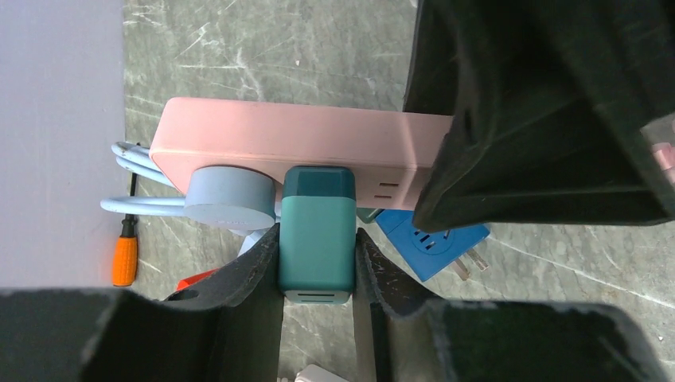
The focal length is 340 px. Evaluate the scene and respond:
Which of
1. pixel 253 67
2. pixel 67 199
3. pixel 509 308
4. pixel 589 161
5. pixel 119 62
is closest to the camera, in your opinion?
pixel 509 308

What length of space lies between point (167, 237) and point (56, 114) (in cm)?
18.8

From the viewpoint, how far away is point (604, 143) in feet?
0.286

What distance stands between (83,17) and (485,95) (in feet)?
1.735

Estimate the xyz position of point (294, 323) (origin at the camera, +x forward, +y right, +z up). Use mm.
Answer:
(360, -44, -137)

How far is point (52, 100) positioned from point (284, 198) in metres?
0.418

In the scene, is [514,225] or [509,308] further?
[514,225]

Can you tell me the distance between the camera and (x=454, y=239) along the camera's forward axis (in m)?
0.236

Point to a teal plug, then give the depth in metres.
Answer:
[317, 231], 0.116 metres

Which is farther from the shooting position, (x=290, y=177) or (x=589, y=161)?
(x=290, y=177)

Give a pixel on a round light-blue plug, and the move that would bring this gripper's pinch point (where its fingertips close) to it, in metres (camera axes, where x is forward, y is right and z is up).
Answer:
[228, 195], offset (-0.024, -0.033, 0.017)

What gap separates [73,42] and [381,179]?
0.466 m

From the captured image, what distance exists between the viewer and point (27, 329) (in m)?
0.032

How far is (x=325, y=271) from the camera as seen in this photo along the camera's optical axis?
0.111 m

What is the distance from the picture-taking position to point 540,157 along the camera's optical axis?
9.6cm

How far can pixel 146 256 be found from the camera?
0.450 metres

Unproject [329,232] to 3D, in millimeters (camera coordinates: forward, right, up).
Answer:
(116, -2, -13)

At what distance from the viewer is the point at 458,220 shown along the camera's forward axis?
13.1 cm

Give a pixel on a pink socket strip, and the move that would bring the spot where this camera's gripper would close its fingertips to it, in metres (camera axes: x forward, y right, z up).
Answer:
[302,135], offset (-0.018, -0.007, 0.039)

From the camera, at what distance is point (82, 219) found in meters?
0.416
